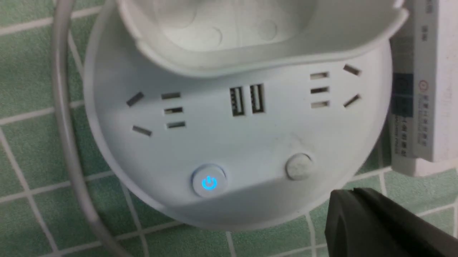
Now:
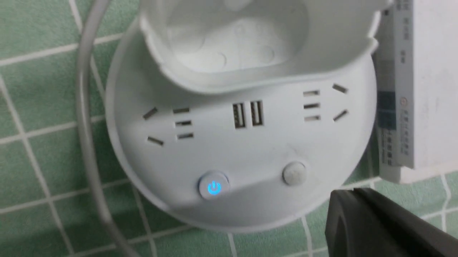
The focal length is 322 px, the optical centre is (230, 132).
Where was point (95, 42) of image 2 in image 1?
[72, 16]
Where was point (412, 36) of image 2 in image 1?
[438, 10]
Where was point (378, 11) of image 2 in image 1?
out of view
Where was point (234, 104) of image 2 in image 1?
[232, 88]
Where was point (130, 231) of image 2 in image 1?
[118, 227]
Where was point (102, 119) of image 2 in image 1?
[82, 104]
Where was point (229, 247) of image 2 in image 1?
[226, 242]
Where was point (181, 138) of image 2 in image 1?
[172, 127]
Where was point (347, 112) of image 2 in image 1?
[359, 98]
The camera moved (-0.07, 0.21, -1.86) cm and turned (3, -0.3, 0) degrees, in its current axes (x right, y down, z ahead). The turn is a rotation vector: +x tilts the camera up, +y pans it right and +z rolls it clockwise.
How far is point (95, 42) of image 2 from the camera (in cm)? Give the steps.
In image 1: (72, 16)
Lens distortion: small
Corrected for the turn = (72, 16) rotated by (-3, 0.3, 0) degrees = (77, 35)
Shift in x = 77 - 95 = -18 px
Pixels from centre = 77 - 230 = -153 px
Depth = (focal length * move right - pixels from centre * move ahead) / shift = (322 * (-0.07) - (-153) * (-1.86)) / (-18) = (-22.54 - 284.58) / (-18) = -307.12 / (-18) = 17.1 cm
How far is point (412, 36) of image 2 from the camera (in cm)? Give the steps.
In image 1: (438, 10)
Lens distortion: small
Corrected for the turn = (438, 10) rotated by (-3, 0.3, 0) degrees = (437, 29)
Shift in x = 437 - 412 = 25 px
Pixels from centre = 437 - 230 = 207 px
Depth = (focal length * move right - pixels from centre * move ahead) / shift = (322 * (-0.07) - 207 * (-1.86)) / 25 = (-22.54 - (-385.02)) / 25 = 362.48 / 25 = 14.5 cm
